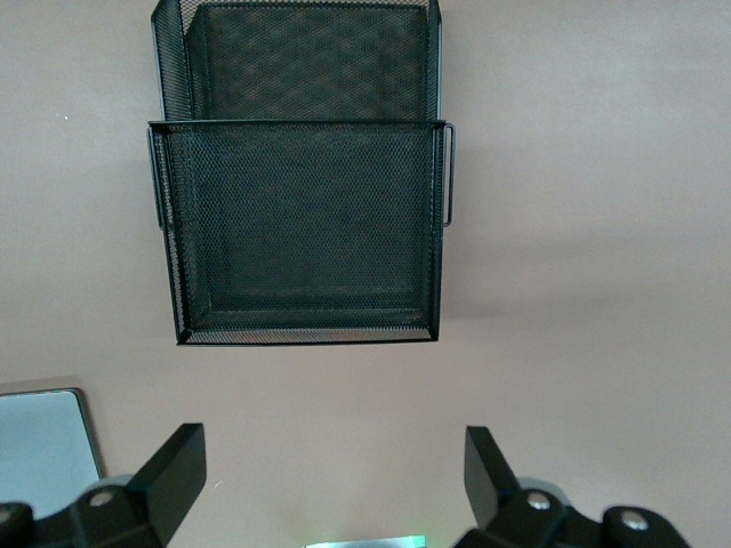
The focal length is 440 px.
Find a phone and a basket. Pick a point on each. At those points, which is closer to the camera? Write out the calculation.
Phone: at (49, 453), depth ≈ 59.5 cm
Basket: at (303, 225), depth ≈ 51.8 cm
Compare the depths: 51.8 < 59.5
Answer: basket
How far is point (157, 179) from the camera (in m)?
0.388
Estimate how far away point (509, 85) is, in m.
0.504
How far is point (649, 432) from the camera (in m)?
0.626
